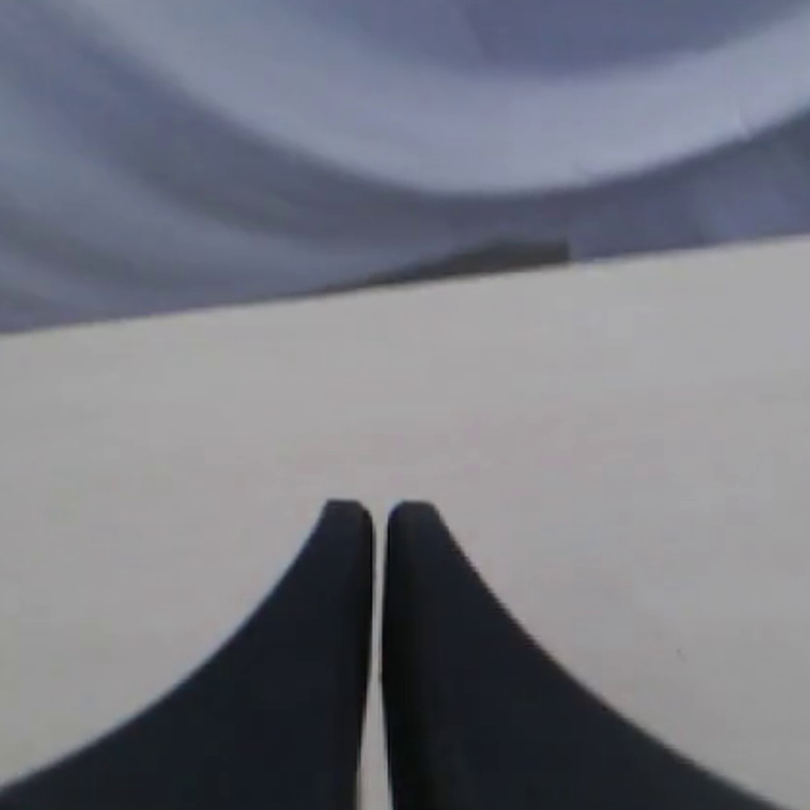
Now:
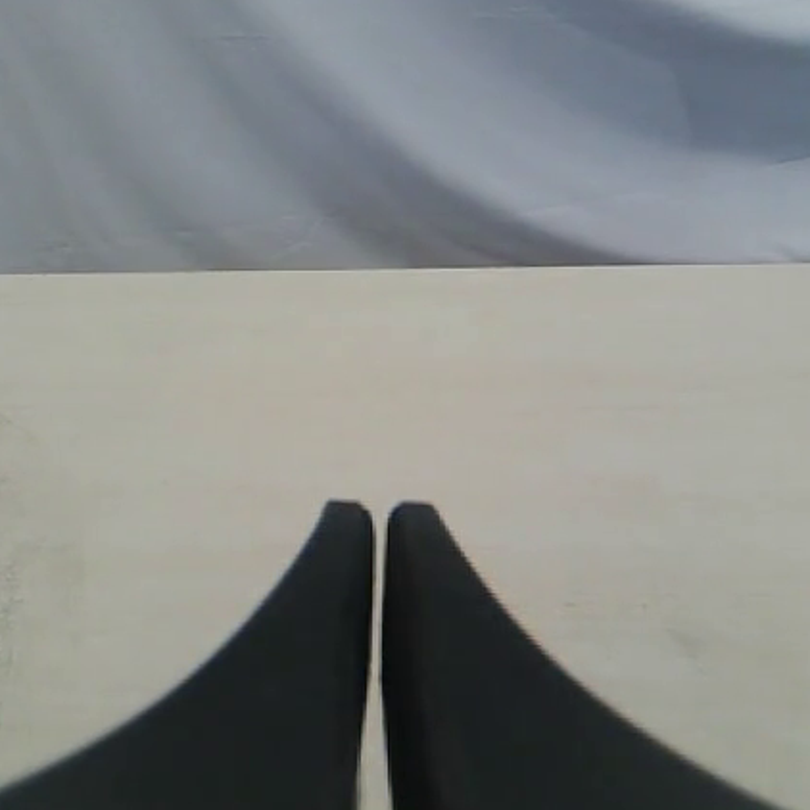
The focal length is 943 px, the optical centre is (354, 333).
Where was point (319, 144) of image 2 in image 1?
[113, 113]
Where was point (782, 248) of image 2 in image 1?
[583, 167]
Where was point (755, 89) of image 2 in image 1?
[545, 18]
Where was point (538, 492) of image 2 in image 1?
hidden
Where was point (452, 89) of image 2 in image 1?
[245, 43]
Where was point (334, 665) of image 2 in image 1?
on the gripper
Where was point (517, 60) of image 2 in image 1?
[309, 8]
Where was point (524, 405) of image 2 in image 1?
[350, 484]
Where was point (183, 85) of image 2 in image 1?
out of view
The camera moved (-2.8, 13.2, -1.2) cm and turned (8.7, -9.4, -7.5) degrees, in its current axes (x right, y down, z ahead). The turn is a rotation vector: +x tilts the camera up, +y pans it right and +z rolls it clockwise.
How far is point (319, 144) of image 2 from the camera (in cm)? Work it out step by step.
Match in image 1: (113, 113)
Lens distortion: small
Without the rotation = (113, 113) rotated by (-8.7, 9.4, 7.5) degrees = (296, 245)
Shift in y = 245 - 144 = 101 px
Pixels from centre = 245 - 333 = -88 px
Depth = (focal length * move down - pixels from centre * move ahead) / shift = (943 * 13.2 - (-88) * (-1.2)) / 101 = (12447.6 - 105.6) / 101 = 12342 / 101 = 122.2 cm
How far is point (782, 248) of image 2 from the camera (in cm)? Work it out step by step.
Match in image 1: (583, 167)
Lens distortion: small
Without the rotation = (583, 167) rotated by (-8.7, 9.4, 7.5) degrees = (762, 349)
Shift in y = 349 - 248 = 101 px
Pixels from centre = 349 - 333 = 16 px
Depth = (focal length * move down - pixels from centre * move ahead) / shift = (943 * 13.2 - 16 * (-1.2)) / 101 = (12447.6 - (-19.2)) / 101 = 12466.8 / 101 = 123.4 cm
